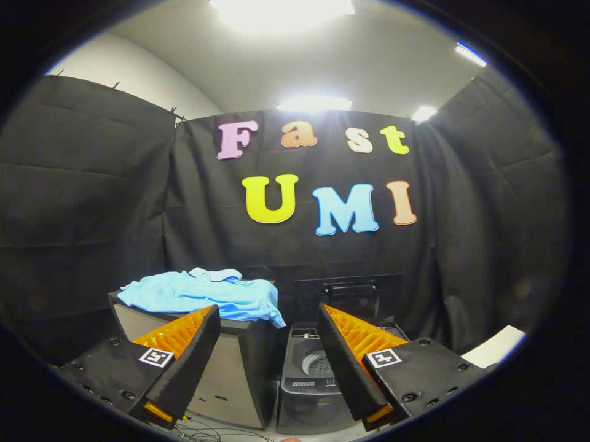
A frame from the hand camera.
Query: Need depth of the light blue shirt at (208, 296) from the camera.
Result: around 35.8 centimetres
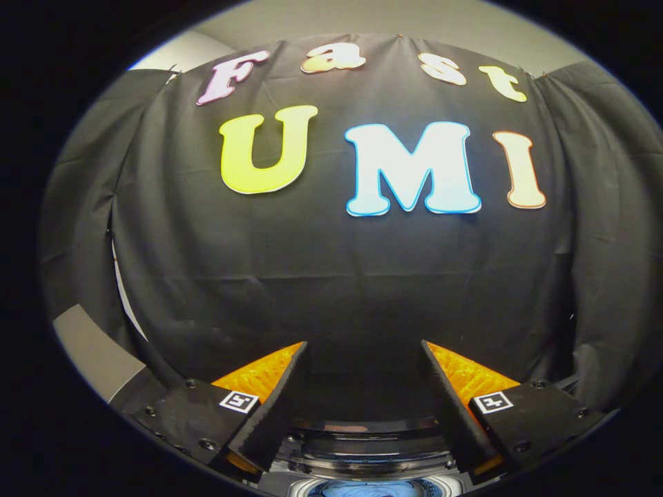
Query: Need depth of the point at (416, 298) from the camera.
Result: around 56.8 centimetres
